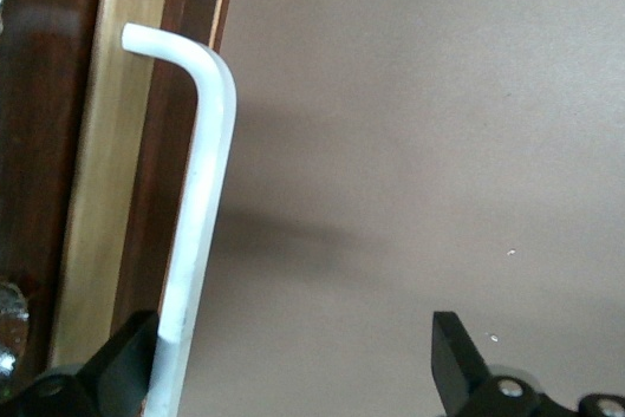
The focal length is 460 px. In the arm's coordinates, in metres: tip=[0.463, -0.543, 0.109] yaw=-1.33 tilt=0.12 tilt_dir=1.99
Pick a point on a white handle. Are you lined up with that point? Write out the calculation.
White handle: pixel (216, 110)
Where the gripper would land: (333, 241)
Error right in the image ≈ -0.013 m
Error up in the image ≈ 0.080 m
Image right, in the arm's axes = (cos(yaw), sin(yaw)) = (cos(-1.33), sin(-1.33)) = (0.238, -0.971)
Image up, in the arm's axes = (-sin(yaw), cos(yaw)) = (0.971, 0.238)
Move = error right × image right + error up × image up = -0.013 × (0.238, -0.971) + 0.080 × (0.971, 0.238) = (0.075, 0.032) m
Target = tip + move = (0.463, -0.543) + (0.075, 0.032) = (0.538, -0.511) m
Length of the move = √(0.075² + 0.032²) = 0.082 m
Lined up (within 0.02 m)? 0.082 ≥ 0.02, so no
